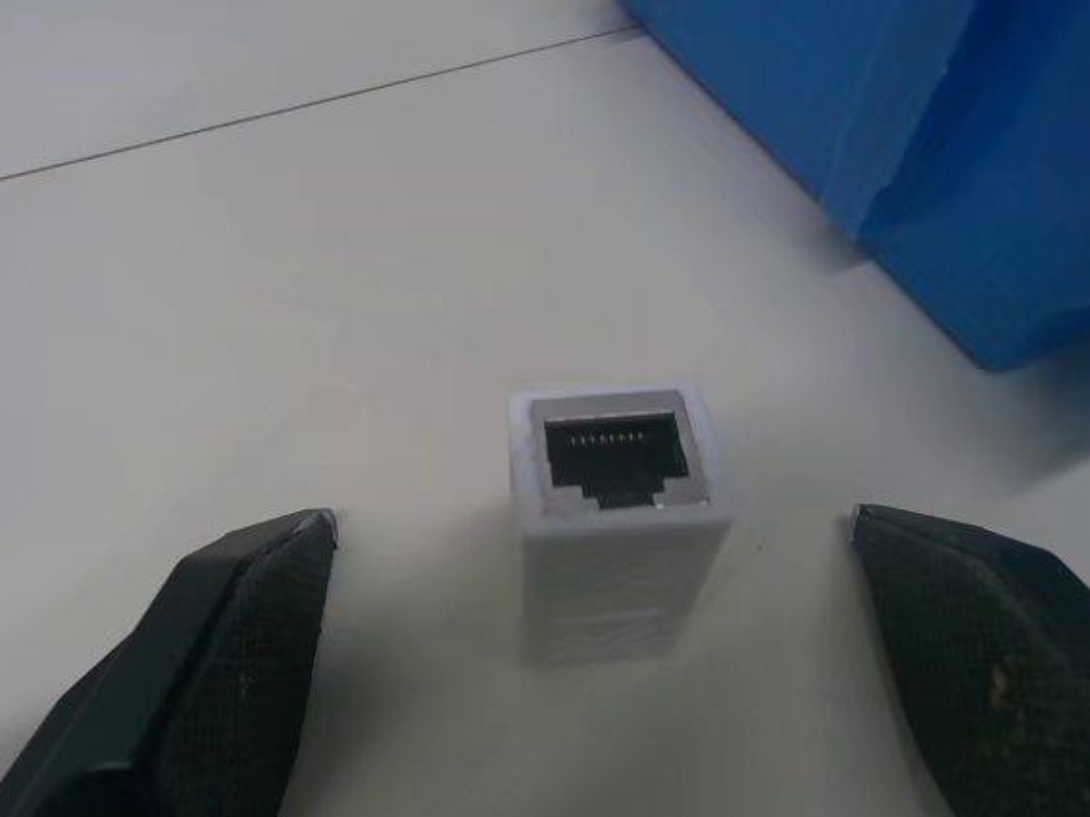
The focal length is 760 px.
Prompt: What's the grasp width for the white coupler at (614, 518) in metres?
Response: 0.021 m wide.

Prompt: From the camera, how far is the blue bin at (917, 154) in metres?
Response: Roughly 0.111 m.

